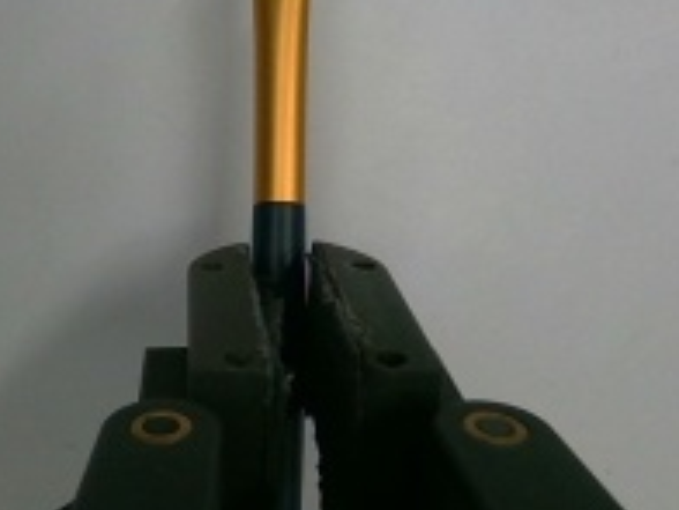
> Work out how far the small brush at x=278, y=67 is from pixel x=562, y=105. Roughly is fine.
6cm
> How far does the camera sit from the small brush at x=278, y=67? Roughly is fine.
9cm
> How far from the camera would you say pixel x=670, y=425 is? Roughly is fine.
14cm
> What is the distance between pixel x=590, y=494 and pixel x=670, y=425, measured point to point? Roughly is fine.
8cm
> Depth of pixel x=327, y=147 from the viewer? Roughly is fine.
13cm
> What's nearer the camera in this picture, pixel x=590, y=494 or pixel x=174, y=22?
pixel x=590, y=494
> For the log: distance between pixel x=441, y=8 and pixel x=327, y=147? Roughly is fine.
3cm
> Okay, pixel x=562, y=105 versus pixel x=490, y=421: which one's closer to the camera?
pixel x=490, y=421
